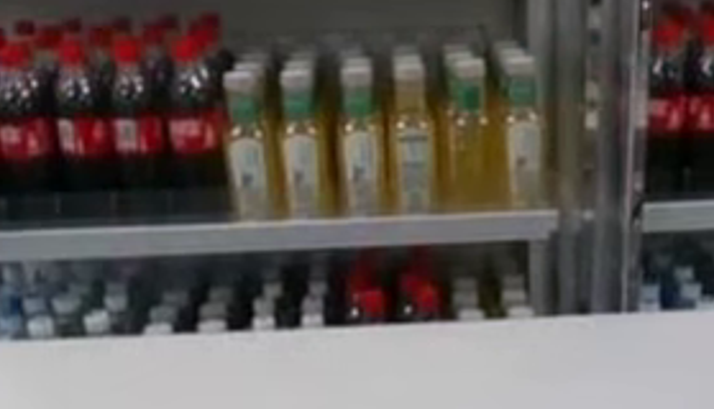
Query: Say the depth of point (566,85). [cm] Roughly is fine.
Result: 106
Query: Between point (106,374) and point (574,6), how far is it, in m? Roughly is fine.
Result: 0.73
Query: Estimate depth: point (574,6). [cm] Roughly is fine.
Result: 103
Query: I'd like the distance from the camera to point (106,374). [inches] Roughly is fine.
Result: 22
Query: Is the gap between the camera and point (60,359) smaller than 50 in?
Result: yes
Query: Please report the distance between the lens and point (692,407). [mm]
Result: 457
